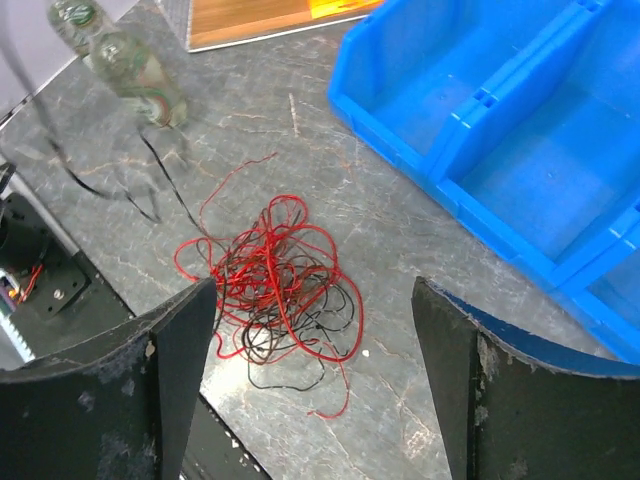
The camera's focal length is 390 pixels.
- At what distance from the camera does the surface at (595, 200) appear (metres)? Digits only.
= 0.40
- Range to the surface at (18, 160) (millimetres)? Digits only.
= 568
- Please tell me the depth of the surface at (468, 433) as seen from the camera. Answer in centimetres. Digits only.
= 10
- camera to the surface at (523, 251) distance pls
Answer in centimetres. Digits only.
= 34
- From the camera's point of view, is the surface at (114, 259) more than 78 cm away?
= no
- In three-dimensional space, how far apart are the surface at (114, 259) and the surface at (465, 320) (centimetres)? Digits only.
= 48
